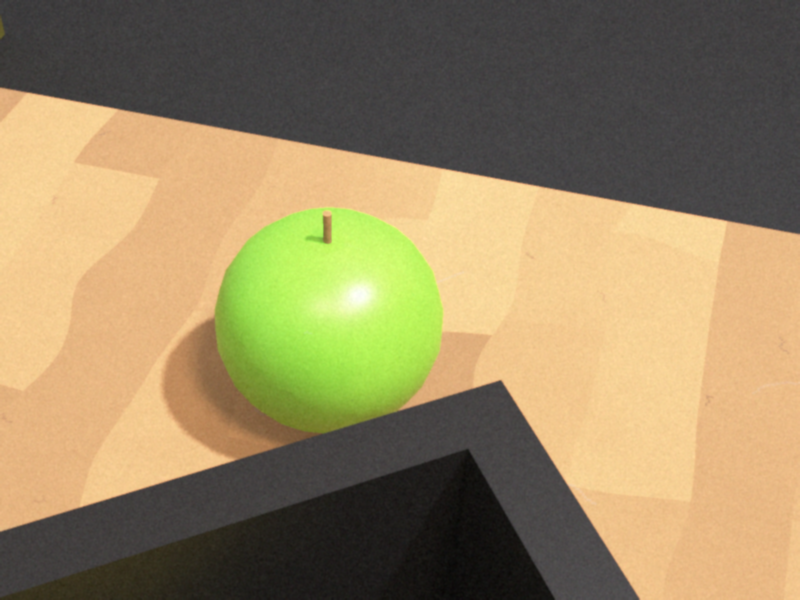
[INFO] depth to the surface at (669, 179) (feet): 4.8
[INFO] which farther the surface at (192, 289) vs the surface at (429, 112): surface at (429, 112)
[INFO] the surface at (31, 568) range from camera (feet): 0.7
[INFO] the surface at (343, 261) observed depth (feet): 1.1
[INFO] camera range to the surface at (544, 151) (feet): 4.9
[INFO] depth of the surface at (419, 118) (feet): 5.0
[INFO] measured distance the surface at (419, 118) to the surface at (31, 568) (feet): 4.5
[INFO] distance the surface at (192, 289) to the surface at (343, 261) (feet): 0.3
